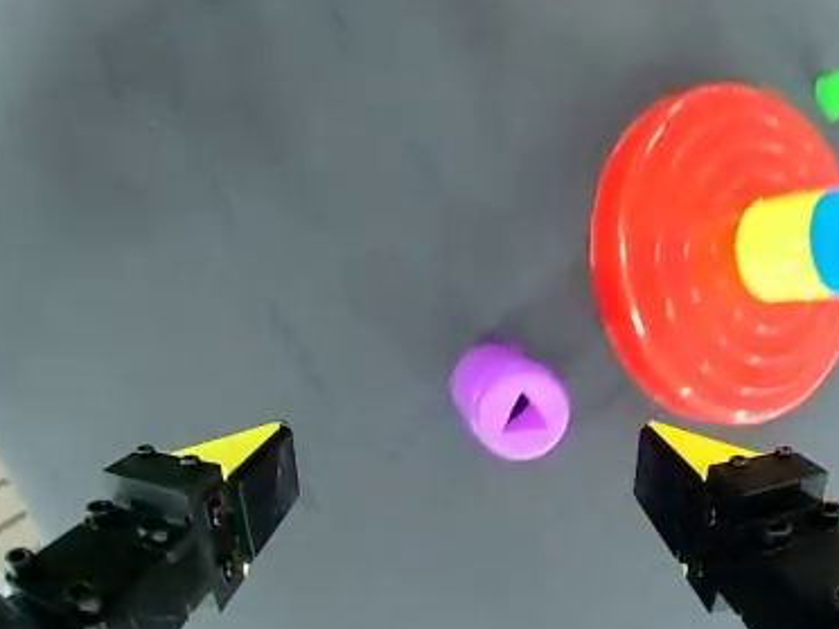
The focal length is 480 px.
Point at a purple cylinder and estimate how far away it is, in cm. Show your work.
Position in the image: (513, 402)
Opposite edges: (474, 436), (543, 367)
Apparent size = √((543 − 474)² + (436 − 367)²) = 98 px
Actual size ≈ 3.1 cm
Depth = focal length × actual size ÷ apparent size = 480 × 3.1 ÷ 98 = 15.2 cm
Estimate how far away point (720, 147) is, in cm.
19.8
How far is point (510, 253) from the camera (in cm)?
20.1
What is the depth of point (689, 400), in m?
0.189
